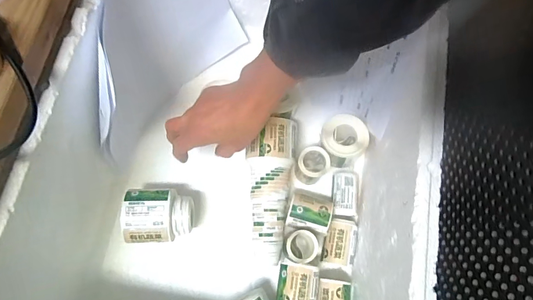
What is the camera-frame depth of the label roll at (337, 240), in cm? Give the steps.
Edge pixels: (344, 219), (336, 267)
True size across the view ≈ 6.9 cm
Apparent size = √((344 − 336)² + (267 − 219)²) = 49 px
Focal length ≈ 360 px
Depth = focal length × true size / apparent size = 360 × 6.9 / 49 = 50.7 cm
